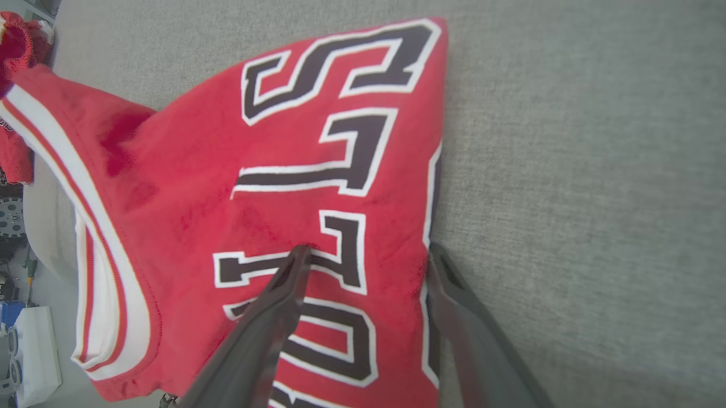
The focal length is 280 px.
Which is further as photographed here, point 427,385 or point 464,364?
point 427,385

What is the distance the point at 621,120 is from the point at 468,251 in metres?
0.054

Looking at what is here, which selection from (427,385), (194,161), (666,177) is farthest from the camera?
(194,161)

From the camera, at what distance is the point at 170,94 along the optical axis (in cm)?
16.8

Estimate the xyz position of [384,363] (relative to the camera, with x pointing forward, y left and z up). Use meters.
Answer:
(0.091, -0.007, -0.045)

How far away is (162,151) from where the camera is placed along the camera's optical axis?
125 mm

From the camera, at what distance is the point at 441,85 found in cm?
8.5

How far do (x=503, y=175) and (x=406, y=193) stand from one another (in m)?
0.030

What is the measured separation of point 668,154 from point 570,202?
25 mm

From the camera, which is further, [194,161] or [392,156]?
[194,161]

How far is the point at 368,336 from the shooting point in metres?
0.092

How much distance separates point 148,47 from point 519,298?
0.266 meters

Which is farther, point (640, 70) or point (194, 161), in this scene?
point (194, 161)

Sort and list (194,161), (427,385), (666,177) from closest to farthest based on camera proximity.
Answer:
(666,177) → (427,385) → (194,161)

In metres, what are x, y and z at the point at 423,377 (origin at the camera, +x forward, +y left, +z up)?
(0.093, -0.020, -0.050)

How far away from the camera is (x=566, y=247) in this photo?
3.09 inches

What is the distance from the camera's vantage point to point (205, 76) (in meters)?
0.153

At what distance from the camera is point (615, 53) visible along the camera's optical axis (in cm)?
7.3

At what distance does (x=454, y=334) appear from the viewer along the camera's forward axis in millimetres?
76

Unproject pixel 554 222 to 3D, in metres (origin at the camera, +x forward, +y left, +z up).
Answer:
(0.080, -0.055, 0.001)

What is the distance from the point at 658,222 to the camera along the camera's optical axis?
69mm

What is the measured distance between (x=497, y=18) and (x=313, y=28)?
7.4 cm

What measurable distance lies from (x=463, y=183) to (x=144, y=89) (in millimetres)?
219
